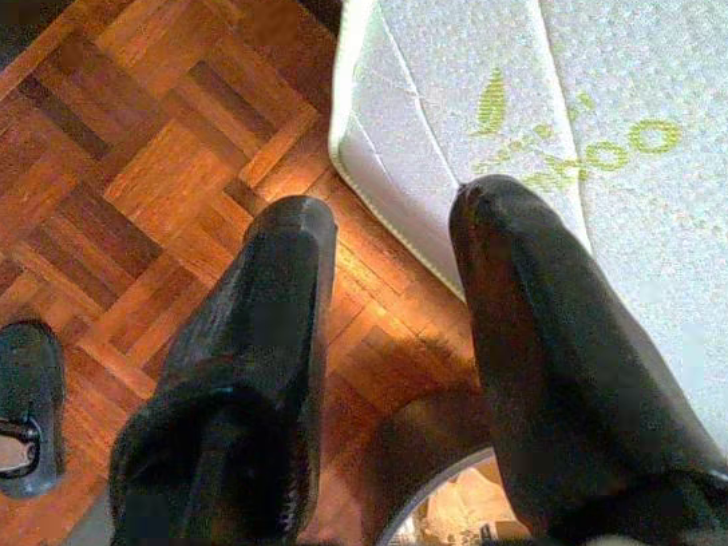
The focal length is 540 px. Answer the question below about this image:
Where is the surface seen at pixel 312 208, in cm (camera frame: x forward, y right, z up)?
(9.0, -0.8, 1.1)

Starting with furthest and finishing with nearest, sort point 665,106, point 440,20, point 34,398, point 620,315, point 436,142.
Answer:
1. point 34,398
2. point 436,142
3. point 440,20
4. point 665,106
5. point 620,315

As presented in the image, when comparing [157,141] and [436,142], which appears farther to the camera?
[157,141]

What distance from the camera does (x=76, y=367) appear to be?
2.158ft

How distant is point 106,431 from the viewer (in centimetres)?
66.2

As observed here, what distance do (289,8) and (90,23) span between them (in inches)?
9.24

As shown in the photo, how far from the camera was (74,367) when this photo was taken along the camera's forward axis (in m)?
0.657

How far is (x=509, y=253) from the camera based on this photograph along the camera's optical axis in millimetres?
73

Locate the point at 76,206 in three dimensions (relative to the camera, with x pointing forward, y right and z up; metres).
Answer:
(0.655, -0.341, 0.079)

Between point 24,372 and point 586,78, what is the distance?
642 millimetres

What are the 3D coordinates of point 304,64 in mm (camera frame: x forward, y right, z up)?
(671, -73, 256)

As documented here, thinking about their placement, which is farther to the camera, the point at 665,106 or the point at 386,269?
the point at 386,269

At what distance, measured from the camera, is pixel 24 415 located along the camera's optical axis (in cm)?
60.4

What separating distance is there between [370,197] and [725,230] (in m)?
0.457

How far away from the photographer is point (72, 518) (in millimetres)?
665

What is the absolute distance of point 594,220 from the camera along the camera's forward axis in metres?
0.276

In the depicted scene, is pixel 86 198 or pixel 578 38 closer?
pixel 578 38

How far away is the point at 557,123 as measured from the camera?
24.2cm

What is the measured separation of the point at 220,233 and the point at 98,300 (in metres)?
0.164

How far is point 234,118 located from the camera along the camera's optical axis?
66.8cm

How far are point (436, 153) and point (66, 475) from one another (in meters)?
0.593

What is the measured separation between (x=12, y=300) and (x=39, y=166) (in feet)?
0.528

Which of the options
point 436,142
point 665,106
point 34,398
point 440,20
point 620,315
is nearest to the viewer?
point 620,315
